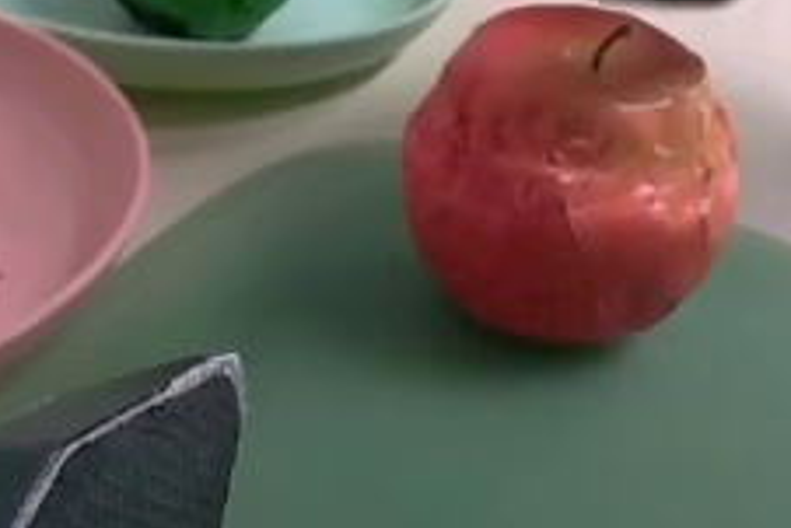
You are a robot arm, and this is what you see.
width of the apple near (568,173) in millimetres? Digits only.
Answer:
73
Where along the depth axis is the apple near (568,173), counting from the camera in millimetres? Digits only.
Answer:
285
